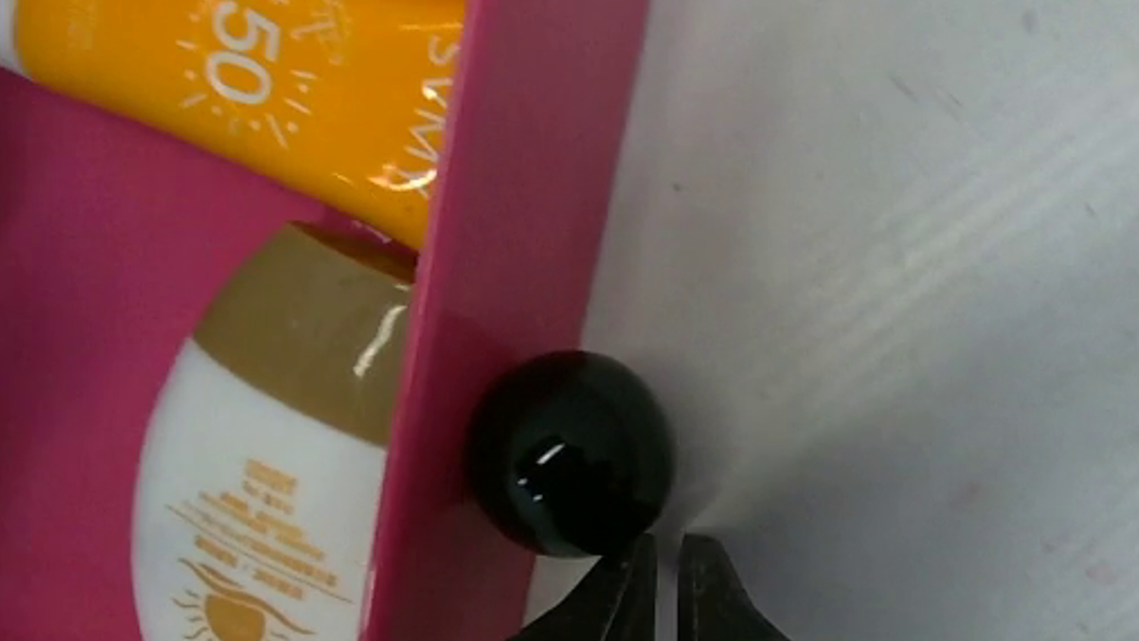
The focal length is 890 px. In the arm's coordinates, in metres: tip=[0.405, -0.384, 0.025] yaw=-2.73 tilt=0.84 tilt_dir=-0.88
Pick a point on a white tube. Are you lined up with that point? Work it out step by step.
White tube: pixel (244, 513)
Where the gripper would land if lowered straight down: (667, 553)
Gap right in the picture ≈ -0.061 m
Gap up in the picture ≈ 0.008 m
Picture right, in the arm's axes = (cos(yaw), sin(yaw)) = (cos(-2.73), sin(-2.73)) = (-0.916, -0.400)
Picture up, in the arm's axes = (-sin(yaw), cos(yaw)) = (0.400, -0.916)
Move = gap right * picture right + gap up * picture up = -0.061 * (-0.916, -0.400) + 0.008 * (0.400, -0.916) = (0.059, 0.017) m
New position = tip + move = (0.405, -0.384) + (0.059, 0.017) = (0.464, -0.367) m
Distance to move = sqrt(0.059^2 + 0.017^2) = 0.061 m
Lined up (within 0.02 m)? 0.061 >= 0.02, so no
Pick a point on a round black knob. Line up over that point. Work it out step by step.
Round black knob: pixel (570, 453)
Where the gripper would land if lowered straight down: (667, 553)
Gap right in the picture ≈ -0.002 m
Gap up in the picture ≈ 0.020 m
Picture right, in the arm's axes = (cos(yaw), sin(yaw)) = (cos(-2.73), sin(-2.73)) = (-0.916, -0.400)
Picture up, in the arm's axes = (-sin(yaw), cos(yaw)) = (0.400, -0.916)
Move = gap right * picture right + gap up * picture up = -0.002 * (-0.916, -0.400) + 0.020 * (0.400, -0.916) = (0.010, -0.018) m
New position = tip + move = (0.405, -0.384) + (0.010, -0.018) = (0.415, -0.402) m
Distance to move = sqrt(0.010^2 + (-0.018)^2) = 0.021 m
Lined up already (within 0.02 m)? 0.021 >= 0.02, so no
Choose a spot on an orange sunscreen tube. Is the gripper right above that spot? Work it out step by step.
Orange sunscreen tube: pixel (244, 64)
Where the gripper would land if lowered straight down: (667, 553)
Gap right in the picture ≈ -0.060 m
Gap up in the picture ≈ 0.078 m
Picture right, in the arm's axes = (cos(yaw), sin(yaw)) = (cos(-2.73), sin(-2.73)) = (-0.916, -0.400)
Picture up, in the arm's axes = (-sin(yaw), cos(yaw)) = (0.400, -0.916)
Move = gap right * picture right + gap up * picture up = -0.060 * (-0.916, -0.400) + 0.078 * (0.400, -0.916) = (0.086, -0.047) m
New position = tip + move = (0.405, -0.384) + (0.086, -0.047) = (0.491, -0.431) m
Distance to move = sqrt(0.086^2 + (-0.047)^2) = 0.098 m
Lined up (within 0.02 m)? 0.098 >= 0.02, so no
